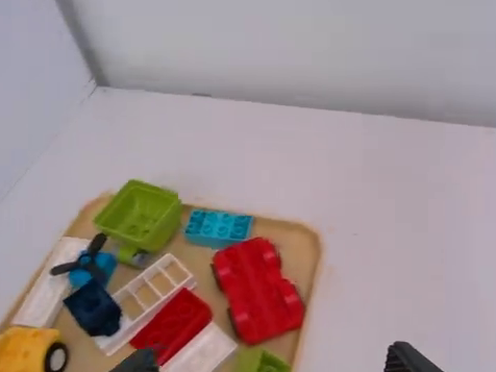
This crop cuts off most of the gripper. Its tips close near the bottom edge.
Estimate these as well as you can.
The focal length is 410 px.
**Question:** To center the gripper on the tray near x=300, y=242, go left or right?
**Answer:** right

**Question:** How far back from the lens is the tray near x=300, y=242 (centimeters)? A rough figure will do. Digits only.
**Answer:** 40

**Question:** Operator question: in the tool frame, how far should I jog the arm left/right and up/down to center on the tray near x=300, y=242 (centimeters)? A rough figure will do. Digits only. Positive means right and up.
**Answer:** [3, -12]

